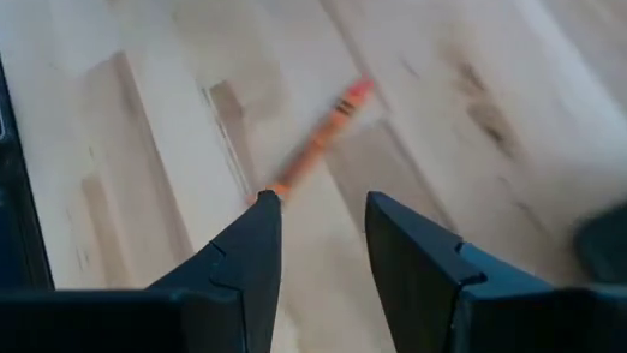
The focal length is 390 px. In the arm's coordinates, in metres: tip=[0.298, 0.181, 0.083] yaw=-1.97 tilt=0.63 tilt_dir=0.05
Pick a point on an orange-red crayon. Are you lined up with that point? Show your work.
Orange-red crayon: pixel (354, 97)
Going straight down, the gripper lands at: (370, 213)
Gap right in the image ≈ -0.006 m
Gap up in the image ≈ 0.061 m
Image right, in the arm's axes = (cos(yaw), sin(yaw)) = (cos(-1.97), sin(-1.97)) = (-0.389, -0.921)
Image up, in the arm's axes = (-sin(yaw), cos(yaw)) = (0.921, -0.389)
Move = gap right × image right + gap up × image up = -0.006 × (-0.389, -0.921) + 0.061 × (0.921, -0.389) = (0.059, -0.018) m
Goal = tip + move = (0.298, 0.181) + (0.059, -0.018) = (0.357, 0.163) m
Distance to move = √(0.059² + (-0.018)²) = 0.062 m
Lined up (within 0.02 m)? 0.062 ≥ 0.02, so no
